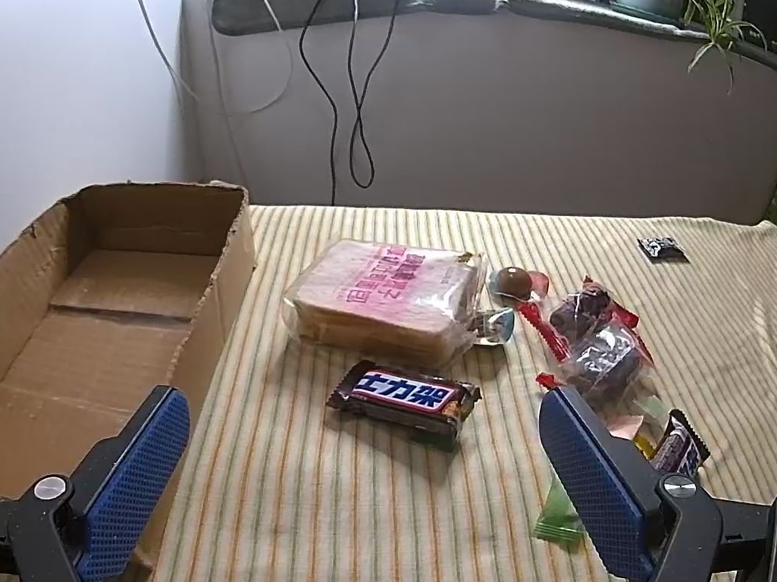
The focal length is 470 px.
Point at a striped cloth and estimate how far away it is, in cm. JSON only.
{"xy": [362, 579], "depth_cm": 17.4}
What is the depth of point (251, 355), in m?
0.288
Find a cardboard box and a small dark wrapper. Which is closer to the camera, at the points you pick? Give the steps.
Cardboard box: pixel (117, 295), depth ≈ 31.8 cm
Small dark wrapper: pixel (430, 405), depth ≈ 23.0 cm
Comparison: 23.0 < 31.8
Closer: small dark wrapper
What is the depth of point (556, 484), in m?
0.208
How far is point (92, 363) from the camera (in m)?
0.264
